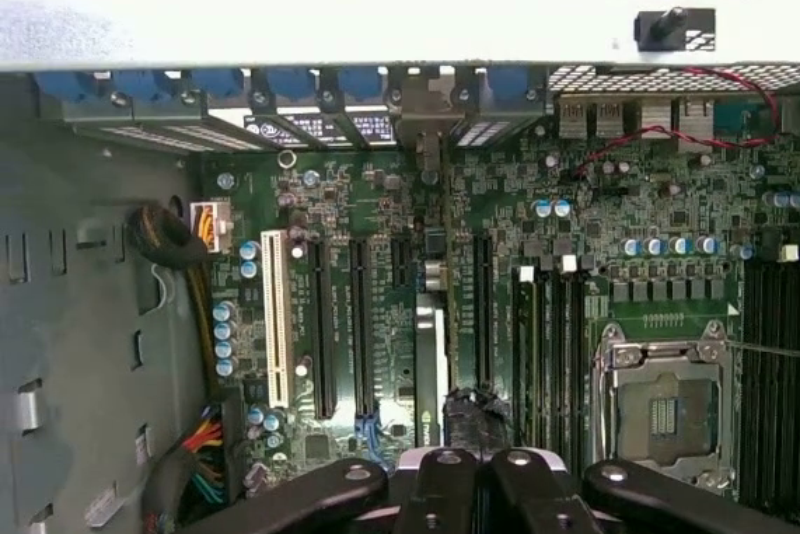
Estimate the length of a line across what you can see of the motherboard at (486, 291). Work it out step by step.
Physical size ≈ 27.3 cm
Edge pixels: (213, 288), (743, 295)
Size in pixels = √((743 − 213)² + (295 − 288)²) = 530 px
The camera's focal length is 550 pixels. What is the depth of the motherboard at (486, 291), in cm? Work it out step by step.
Distance = focal length × physical size / size in pixels = 550 × 27.3 / 530 = 28.3 cm
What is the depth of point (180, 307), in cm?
25.7
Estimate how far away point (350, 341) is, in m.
0.279
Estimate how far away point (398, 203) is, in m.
0.276
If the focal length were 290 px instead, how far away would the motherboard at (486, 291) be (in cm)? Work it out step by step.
Distance = focal length × physical size / size in pixels = 290 × 27.3 / 530 = 14.9 cm
